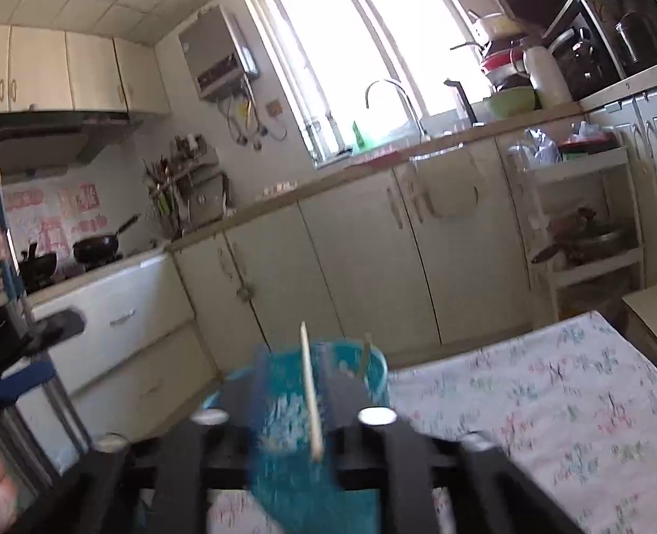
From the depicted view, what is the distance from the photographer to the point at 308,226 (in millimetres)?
1197

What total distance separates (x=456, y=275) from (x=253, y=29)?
5.629 feet

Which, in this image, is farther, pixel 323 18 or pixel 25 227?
pixel 323 18

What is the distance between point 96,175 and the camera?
1623 mm

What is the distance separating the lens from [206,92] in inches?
61.17

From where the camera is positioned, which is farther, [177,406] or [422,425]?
[177,406]

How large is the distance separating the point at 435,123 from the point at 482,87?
0.332 metres

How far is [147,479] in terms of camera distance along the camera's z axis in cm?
5.6

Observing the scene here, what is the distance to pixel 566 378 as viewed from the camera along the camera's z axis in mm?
290

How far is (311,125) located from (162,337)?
4.261ft

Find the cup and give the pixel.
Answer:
(321, 451)

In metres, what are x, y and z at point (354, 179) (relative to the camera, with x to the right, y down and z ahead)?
(0.091, -0.298, 1.095)

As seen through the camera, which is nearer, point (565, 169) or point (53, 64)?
point (565, 169)

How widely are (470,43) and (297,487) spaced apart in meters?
1.650

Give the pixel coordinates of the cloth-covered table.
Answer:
(562, 424)

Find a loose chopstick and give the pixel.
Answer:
[311,392]

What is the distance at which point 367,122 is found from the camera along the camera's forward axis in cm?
157.4

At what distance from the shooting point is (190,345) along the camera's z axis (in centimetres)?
143.7

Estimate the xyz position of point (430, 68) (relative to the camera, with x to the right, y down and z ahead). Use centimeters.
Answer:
(54.9, -100.8, 141.4)

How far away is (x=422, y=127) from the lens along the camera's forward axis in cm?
136.7
